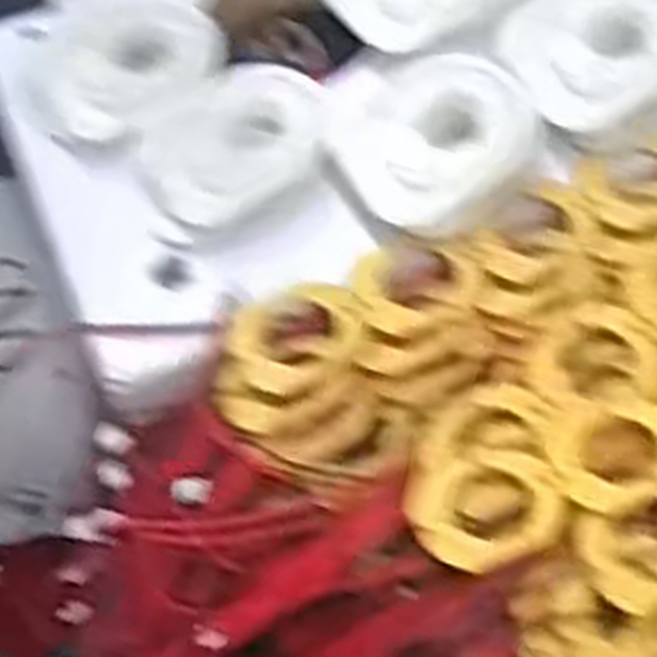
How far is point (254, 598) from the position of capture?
0.384 meters

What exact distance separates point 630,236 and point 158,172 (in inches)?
5.82

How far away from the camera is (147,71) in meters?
0.458

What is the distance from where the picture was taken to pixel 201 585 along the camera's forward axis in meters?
0.398

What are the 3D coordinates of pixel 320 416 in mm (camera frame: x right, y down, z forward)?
(-2, 24, 393)

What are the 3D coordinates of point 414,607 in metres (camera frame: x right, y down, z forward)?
(0.022, 0.072, 0.361)

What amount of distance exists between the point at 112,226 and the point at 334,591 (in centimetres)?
14.2

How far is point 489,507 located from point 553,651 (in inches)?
1.57

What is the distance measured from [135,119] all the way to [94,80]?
0.028 metres

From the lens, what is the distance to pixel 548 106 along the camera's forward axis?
0.416 meters

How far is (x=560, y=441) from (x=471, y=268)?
0.207ft

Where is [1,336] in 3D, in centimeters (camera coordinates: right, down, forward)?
(-15.0, 0.3, 66.1)

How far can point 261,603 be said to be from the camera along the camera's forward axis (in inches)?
15.04

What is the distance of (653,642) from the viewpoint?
0.361 meters

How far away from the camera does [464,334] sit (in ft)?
1.320

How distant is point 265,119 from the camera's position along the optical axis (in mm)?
432

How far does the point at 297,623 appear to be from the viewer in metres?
0.375
